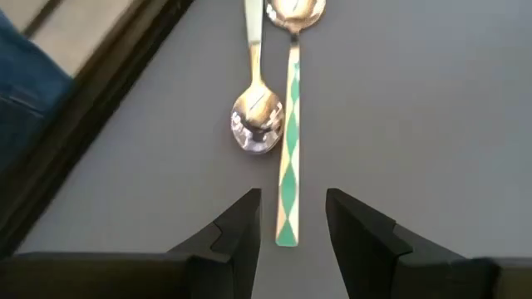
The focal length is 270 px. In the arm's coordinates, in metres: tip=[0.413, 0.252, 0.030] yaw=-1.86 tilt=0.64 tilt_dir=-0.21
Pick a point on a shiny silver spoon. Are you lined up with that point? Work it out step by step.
Shiny silver spoon: at (258, 124)
Spot straight below the gripper: (292, 204)
Offset right in the picture ≈ -0.017 m
Offset up in the picture ≈ 0.039 m
Picture right, in the arm's axes = (cos(yaw), sin(yaw)) = (cos(-1.86), sin(-1.86)) = (-0.285, -0.958)
Picture up, in the arm's axes = (-sin(yaw), cos(yaw)) = (0.958, -0.285)
Move = offset right · picture right + offset up · picture up = -0.017 · (-0.285, -0.958) + 0.039 · (0.958, -0.285) = (0.042, 0.005) m
New position = tip + move = (0.413, 0.252) + (0.042, 0.005) = (0.455, 0.257) m
Length of the move = √(0.042² + 0.005²) = 0.042 m
Lined up (within 0.02 m)? 0.042 ≥ 0.02, so no
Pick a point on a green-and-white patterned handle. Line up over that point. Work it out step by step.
Green-and-white patterned handle: at (289, 158)
Spot straight below the gripper: (292, 204)
Offset right in the picture ≈ -0.001 m
Offset up in the picture ≈ 0.023 m
Picture right, in the arm's axes = (cos(yaw), sin(yaw)) = (cos(-1.86), sin(-1.86)) = (-0.285, -0.958)
Picture up, in the arm's axes = (-sin(yaw), cos(yaw)) = (0.958, -0.285)
Move = offset right · picture right + offset up · picture up = -0.001 · (-0.285, -0.958) + 0.023 · (0.958, -0.285) = (0.022, -0.006) m
New position = tip + move = (0.413, 0.252) + (0.022, -0.006) = (0.435, 0.246) m
Length of the move = √(0.022² + (-0.006)²) = 0.023 m
Lined up already (within 0.02 m)? 0.023 ≥ 0.02, so no
